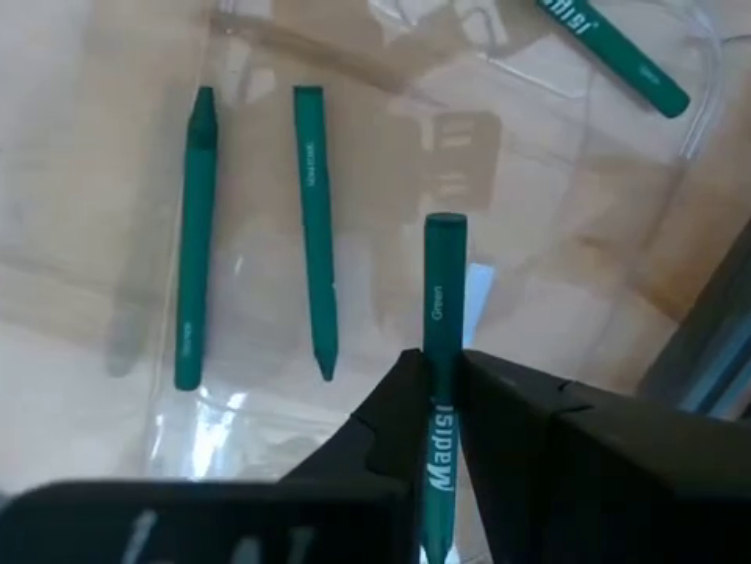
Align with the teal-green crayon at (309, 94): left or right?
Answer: left
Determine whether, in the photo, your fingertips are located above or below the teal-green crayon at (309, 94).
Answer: below
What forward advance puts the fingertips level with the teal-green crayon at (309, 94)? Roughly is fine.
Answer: 0.05 meters
